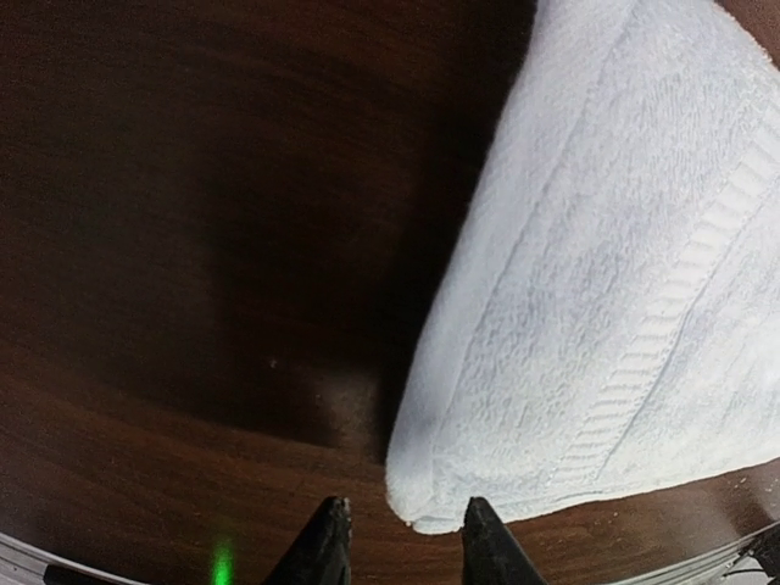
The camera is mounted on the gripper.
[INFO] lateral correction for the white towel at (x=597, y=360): Right.
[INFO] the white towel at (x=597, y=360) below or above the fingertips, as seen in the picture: Above.
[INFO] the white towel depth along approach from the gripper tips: 2.6 cm.
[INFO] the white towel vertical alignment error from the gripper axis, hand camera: Up by 3.0 cm.
